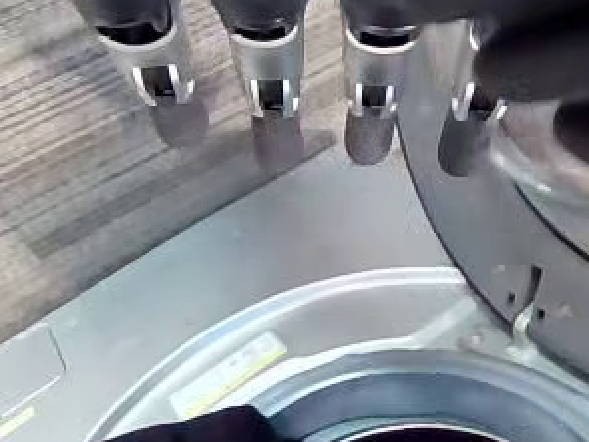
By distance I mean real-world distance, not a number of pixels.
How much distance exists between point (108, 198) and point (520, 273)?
0.430 m

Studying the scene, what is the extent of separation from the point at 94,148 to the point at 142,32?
1.746 ft

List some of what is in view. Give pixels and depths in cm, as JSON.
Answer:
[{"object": "washing machine", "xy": [94, 341], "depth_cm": 54.4}]

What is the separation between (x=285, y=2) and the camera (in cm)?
12.0

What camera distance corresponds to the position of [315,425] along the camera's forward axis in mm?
458

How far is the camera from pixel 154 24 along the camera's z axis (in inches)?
4.83

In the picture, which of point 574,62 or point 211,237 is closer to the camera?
point 574,62

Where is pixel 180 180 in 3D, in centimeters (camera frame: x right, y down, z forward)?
(-12.1, -4.4, 68.6)

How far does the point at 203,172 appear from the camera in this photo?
2.279 ft

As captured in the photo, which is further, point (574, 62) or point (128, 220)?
point (128, 220)

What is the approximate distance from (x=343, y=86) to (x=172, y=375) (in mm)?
396

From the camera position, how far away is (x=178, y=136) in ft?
0.576

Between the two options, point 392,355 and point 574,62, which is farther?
point 392,355

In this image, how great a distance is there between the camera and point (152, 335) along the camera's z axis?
20.56 inches

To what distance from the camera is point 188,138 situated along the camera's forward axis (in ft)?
0.584

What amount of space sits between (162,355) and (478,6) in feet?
1.522

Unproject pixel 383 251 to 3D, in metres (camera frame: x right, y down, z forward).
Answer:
(0.073, 0.025, 0.487)

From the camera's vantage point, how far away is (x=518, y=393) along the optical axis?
380 mm
